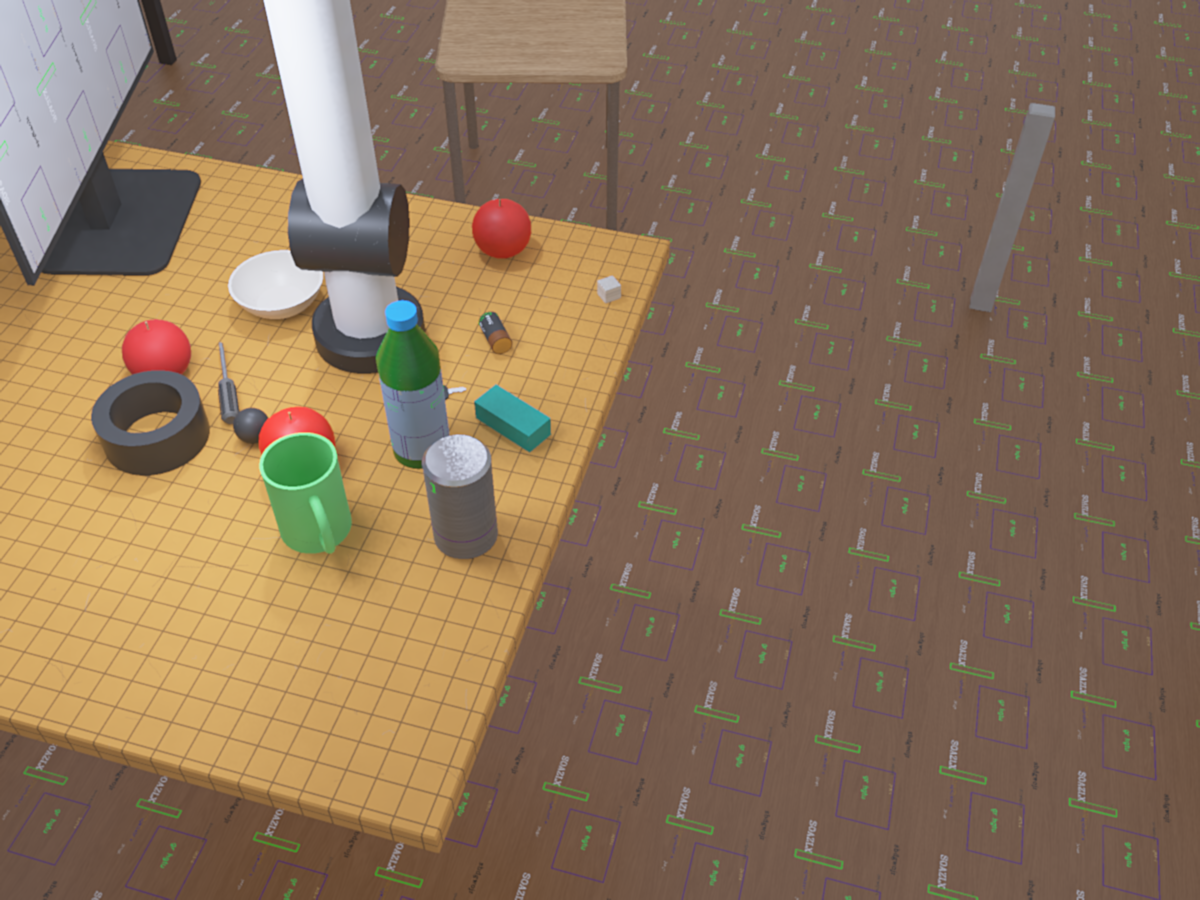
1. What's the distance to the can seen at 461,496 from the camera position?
Estimated at 1.14 metres.
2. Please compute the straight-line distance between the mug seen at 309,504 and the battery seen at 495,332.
Approximately 0.35 metres.
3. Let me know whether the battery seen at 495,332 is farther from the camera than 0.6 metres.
Yes
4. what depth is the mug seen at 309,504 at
It's roughly 1.16 metres from the lens.
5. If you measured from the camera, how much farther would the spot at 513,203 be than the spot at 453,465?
It's 0.37 metres deeper.
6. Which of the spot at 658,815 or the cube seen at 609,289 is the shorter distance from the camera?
It looks like the cube seen at 609,289 is nearer.
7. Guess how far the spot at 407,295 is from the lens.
Close to 1.43 metres.
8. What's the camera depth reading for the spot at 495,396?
I'd say 1.33 metres.
